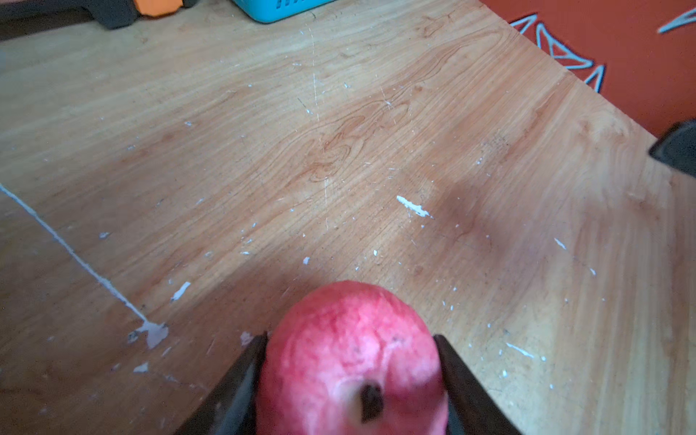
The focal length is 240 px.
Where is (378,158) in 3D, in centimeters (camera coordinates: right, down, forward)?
(2.2, -4.0, 20.4)

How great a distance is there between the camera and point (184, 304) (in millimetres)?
130

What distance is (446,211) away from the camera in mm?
198

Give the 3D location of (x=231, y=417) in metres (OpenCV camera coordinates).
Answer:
(-0.033, 0.053, 0.067)

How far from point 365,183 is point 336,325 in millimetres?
129

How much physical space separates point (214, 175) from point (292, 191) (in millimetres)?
52

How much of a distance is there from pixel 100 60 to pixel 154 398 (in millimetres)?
216

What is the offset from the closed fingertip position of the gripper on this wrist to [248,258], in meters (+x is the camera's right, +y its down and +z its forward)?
(-0.063, -0.023, 0.052)

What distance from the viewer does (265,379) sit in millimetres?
74

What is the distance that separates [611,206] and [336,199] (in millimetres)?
293

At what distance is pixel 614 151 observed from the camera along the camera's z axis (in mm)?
302

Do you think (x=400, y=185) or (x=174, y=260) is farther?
(x=400, y=185)

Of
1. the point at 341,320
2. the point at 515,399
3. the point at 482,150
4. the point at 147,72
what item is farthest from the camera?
the point at 482,150

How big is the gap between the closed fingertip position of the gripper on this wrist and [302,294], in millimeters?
59

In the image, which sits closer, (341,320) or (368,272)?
(341,320)

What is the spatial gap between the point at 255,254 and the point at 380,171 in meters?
0.111

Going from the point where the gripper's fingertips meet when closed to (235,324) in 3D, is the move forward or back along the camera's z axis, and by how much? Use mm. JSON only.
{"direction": "forward", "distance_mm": 36}

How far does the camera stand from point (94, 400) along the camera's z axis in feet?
0.352

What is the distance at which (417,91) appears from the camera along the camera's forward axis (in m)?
0.255

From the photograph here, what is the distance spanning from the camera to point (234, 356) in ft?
0.412

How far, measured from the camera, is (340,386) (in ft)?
0.224

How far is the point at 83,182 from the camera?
0.142 metres

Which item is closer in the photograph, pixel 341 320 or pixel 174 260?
pixel 341 320

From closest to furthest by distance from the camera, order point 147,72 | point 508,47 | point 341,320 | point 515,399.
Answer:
point 341,320 < point 515,399 < point 147,72 < point 508,47

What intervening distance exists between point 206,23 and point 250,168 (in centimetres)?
15.1

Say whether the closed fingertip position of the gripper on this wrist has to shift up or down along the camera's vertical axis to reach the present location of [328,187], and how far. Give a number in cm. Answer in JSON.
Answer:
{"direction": "up", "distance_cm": 6.6}

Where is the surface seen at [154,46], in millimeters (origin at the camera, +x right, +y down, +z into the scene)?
(-159, -123, 195)
